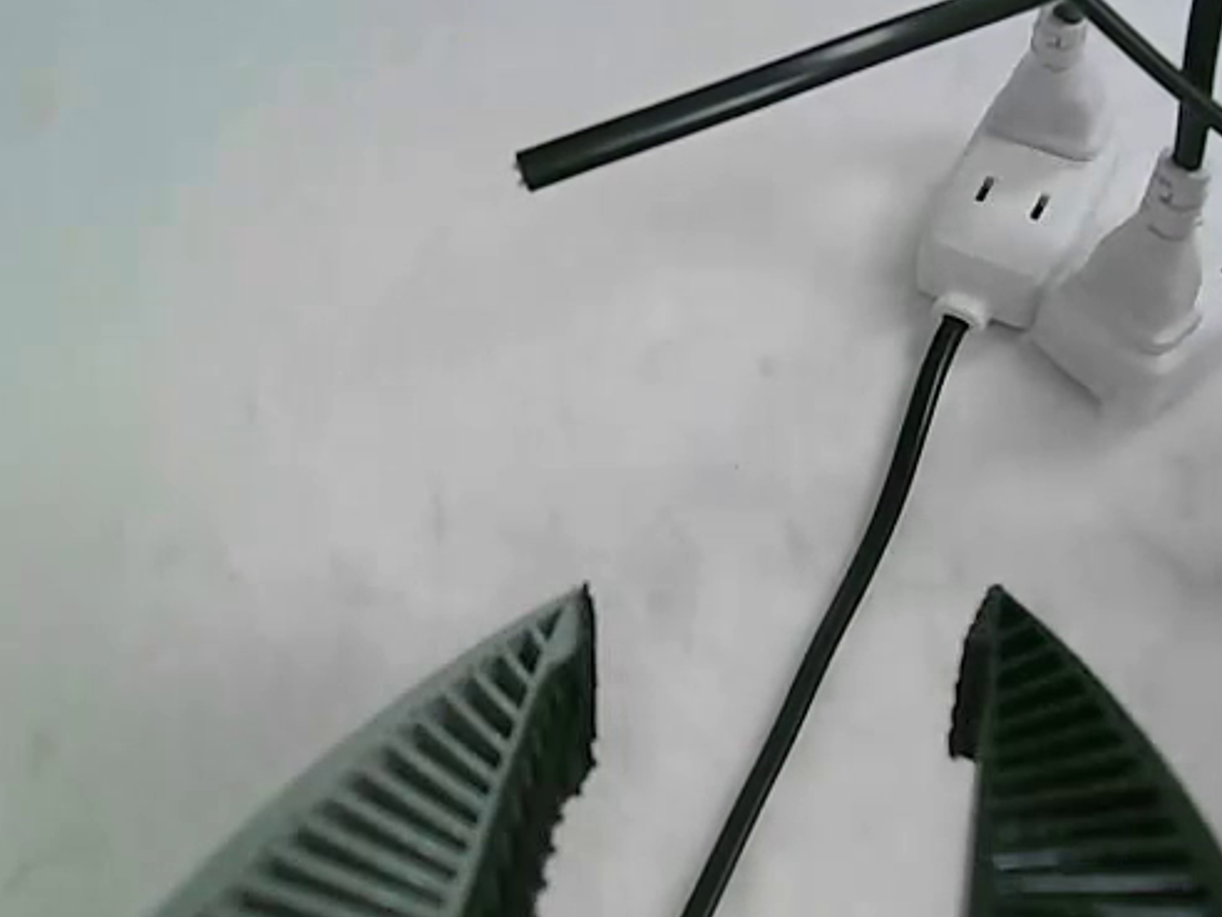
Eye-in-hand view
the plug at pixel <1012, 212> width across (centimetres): 3.1
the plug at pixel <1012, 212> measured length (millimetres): 55
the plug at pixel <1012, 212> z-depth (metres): 0.243
